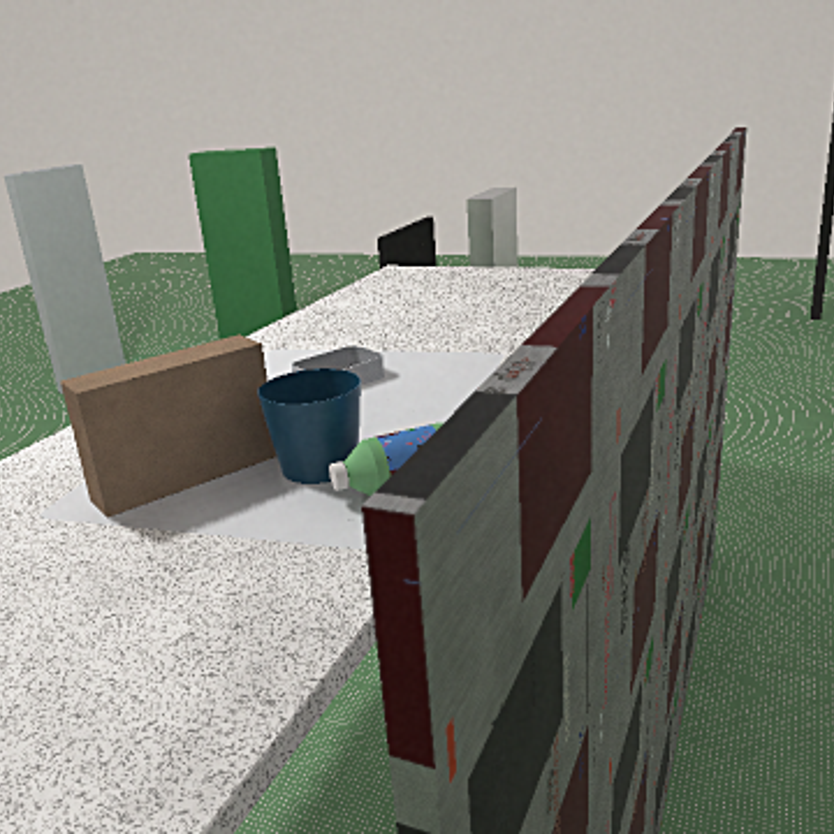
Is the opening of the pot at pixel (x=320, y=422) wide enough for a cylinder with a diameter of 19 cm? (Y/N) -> N.
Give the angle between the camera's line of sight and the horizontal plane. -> 22 degrees.
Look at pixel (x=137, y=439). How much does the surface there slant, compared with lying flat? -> 90 degrees.
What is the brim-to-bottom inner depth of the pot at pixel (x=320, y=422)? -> 10 cm.
